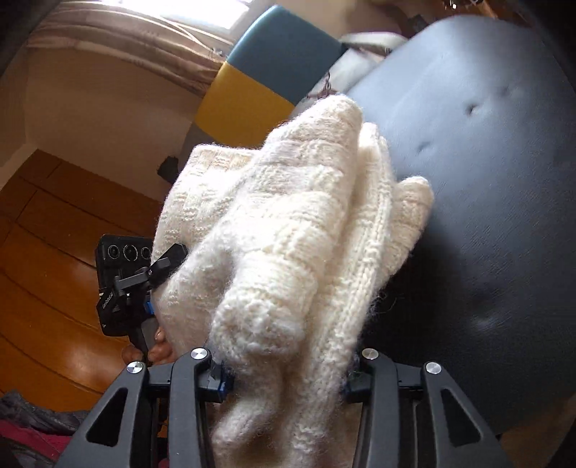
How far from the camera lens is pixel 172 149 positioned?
4.310 feet

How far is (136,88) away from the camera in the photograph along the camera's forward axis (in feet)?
2.927

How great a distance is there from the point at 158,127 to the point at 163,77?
1.193 ft

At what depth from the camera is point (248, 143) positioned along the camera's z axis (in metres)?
1.040

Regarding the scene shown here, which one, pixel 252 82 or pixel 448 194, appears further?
pixel 252 82

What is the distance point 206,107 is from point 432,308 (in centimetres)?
121.9

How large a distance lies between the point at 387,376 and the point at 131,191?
2069mm

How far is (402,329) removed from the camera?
0.153m

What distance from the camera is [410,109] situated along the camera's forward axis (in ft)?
0.724

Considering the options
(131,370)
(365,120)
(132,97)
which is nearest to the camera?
(131,370)

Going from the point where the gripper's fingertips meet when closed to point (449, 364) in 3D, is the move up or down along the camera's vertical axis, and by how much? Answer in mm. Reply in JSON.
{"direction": "down", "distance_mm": 43}

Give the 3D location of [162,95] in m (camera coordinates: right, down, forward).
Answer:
(-0.757, -0.973, 0.989)

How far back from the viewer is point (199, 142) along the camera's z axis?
1084mm

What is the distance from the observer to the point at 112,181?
1439 mm

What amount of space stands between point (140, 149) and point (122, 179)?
0.393 meters

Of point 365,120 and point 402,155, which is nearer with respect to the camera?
point 402,155

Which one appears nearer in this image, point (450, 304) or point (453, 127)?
point (450, 304)

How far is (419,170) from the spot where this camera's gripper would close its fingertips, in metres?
0.196

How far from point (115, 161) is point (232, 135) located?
1.121 m

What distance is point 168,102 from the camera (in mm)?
1036

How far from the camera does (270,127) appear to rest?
959 millimetres

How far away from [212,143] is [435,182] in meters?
1.166

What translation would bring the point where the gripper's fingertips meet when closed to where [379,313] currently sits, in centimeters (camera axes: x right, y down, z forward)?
(8.4, 1.8, 5.0)

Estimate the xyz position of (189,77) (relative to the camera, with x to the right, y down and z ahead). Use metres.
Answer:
(-0.502, -0.932, 0.842)

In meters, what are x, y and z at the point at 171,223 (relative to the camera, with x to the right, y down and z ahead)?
(-0.091, -0.023, 0.164)

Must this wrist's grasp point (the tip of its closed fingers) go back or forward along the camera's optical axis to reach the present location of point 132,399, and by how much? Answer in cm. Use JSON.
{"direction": "back", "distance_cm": 8.1}

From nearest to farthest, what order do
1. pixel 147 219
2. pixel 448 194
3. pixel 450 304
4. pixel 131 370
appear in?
1. pixel 131 370
2. pixel 450 304
3. pixel 448 194
4. pixel 147 219
